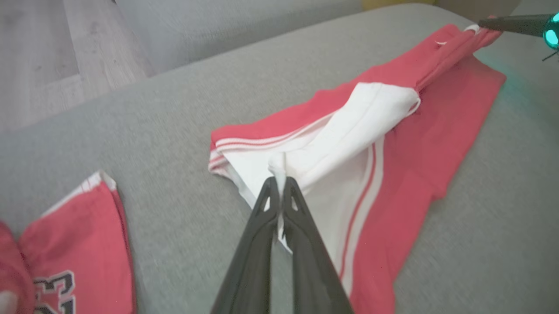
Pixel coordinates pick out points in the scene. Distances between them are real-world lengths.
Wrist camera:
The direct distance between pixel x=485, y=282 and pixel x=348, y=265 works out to 124mm.
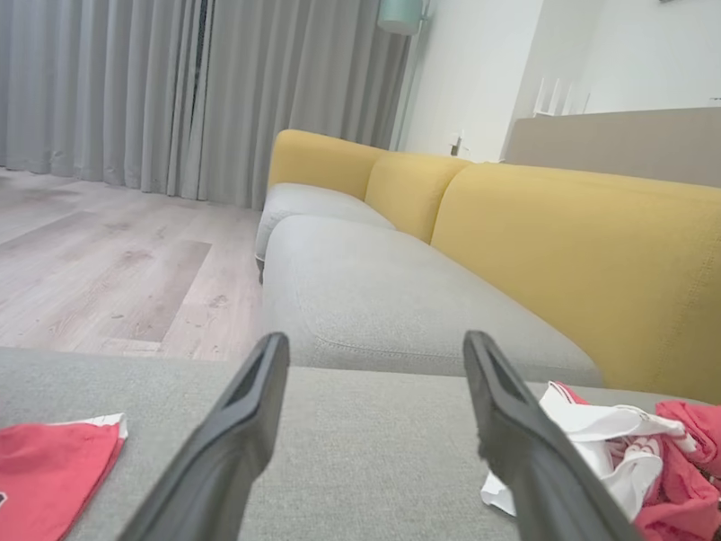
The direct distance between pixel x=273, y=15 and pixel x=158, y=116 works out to 1109mm.
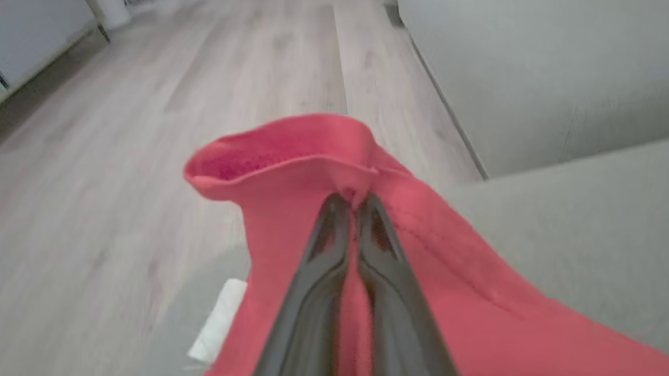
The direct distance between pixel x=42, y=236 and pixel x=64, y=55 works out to 1972mm.
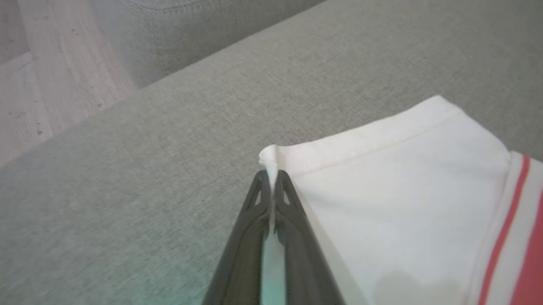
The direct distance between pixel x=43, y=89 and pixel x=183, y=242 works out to 801mm.
